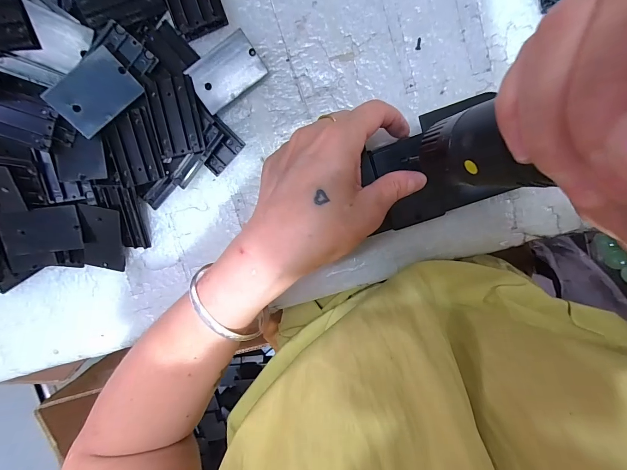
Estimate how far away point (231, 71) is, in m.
0.23
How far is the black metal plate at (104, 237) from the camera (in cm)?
26.1
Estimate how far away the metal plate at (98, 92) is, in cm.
22.1
